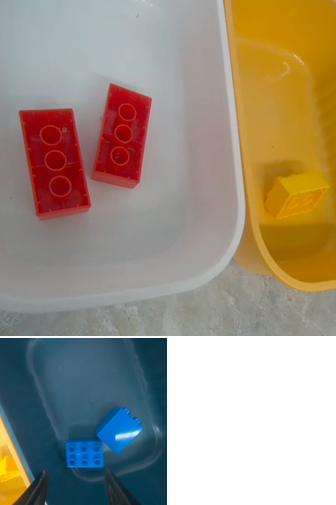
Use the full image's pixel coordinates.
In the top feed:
### I need the length of the single yellow brick near [299, 195]. Round it.
Probably 2 inches.

### For the single yellow brick near [299, 195] and the yellow tub near [299, 50], whose distance to the camera is larger?
It would be the yellow tub.

### What's the camera's distance to the white tub near [78, 27]? Round it.
It's about 9 inches away.

### What distance separates the yellow tub near [299, 50] from the single yellow brick near [299, 195]? Round it.
7 inches or so.

